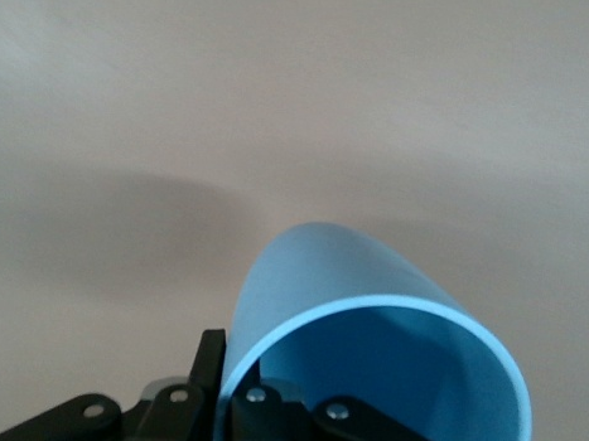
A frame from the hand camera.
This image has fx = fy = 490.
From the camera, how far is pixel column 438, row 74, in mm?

290 mm

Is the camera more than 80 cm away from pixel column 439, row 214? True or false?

False

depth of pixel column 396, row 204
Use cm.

30.4 cm

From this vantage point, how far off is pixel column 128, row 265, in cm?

29.2 cm

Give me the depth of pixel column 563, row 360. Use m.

0.337 m

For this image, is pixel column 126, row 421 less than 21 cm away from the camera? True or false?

True

